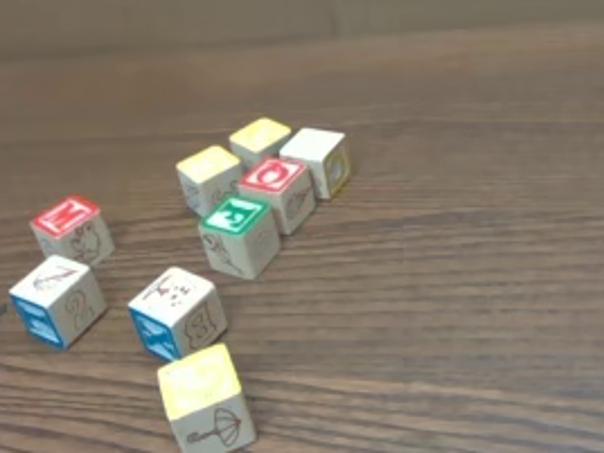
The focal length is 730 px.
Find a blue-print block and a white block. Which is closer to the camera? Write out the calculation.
Blue-print block: at (158, 341), depth ≈ 33.8 cm
White block: at (314, 147), depth ≈ 43.2 cm
Comparison: 33.8 < 43.2
Answer: blue-print block
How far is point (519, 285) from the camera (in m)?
0.349
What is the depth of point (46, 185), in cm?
50.7
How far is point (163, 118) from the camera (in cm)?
56.7
